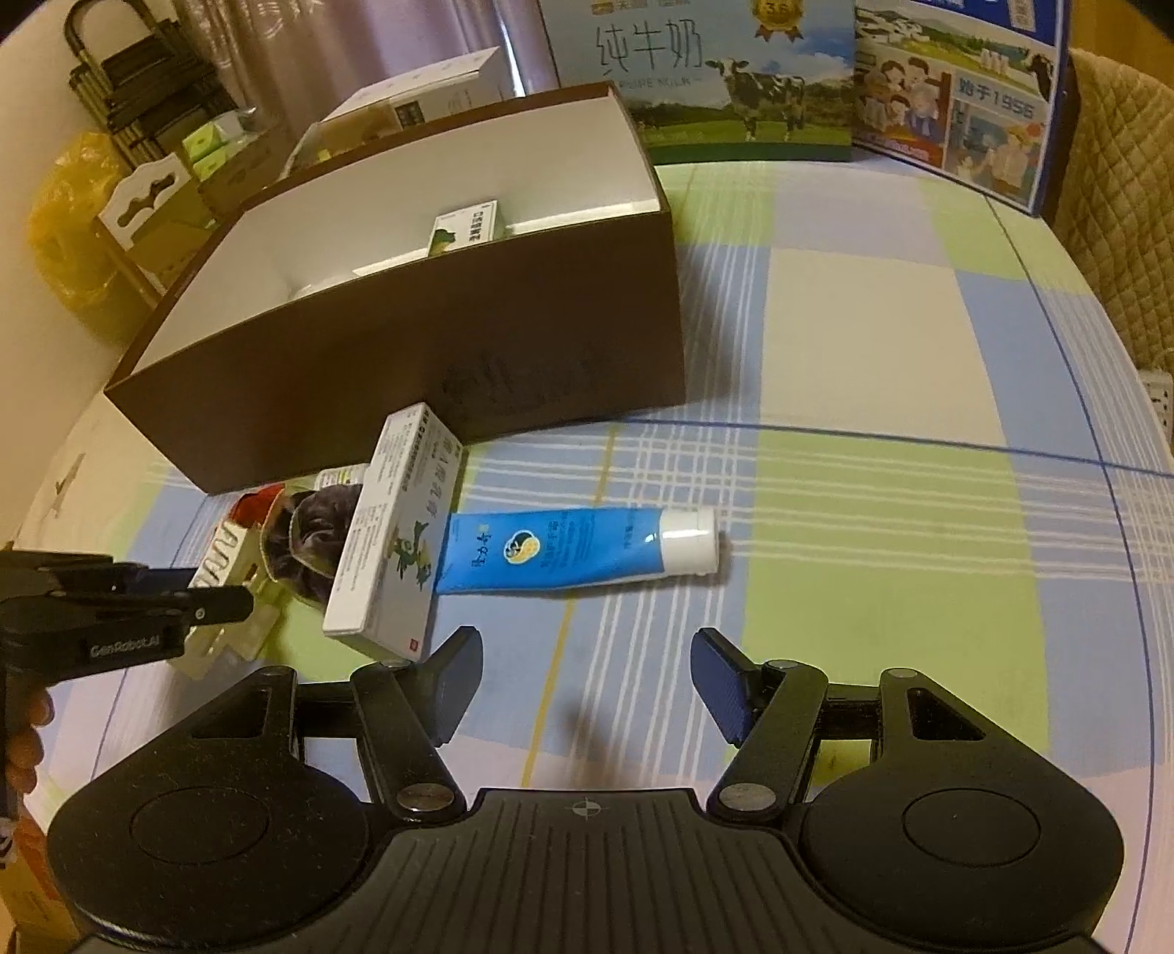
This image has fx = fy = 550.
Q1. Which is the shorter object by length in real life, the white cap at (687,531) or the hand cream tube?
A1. white cap

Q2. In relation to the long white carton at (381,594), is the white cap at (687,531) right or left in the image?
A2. right

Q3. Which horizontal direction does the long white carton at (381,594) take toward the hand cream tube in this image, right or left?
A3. right

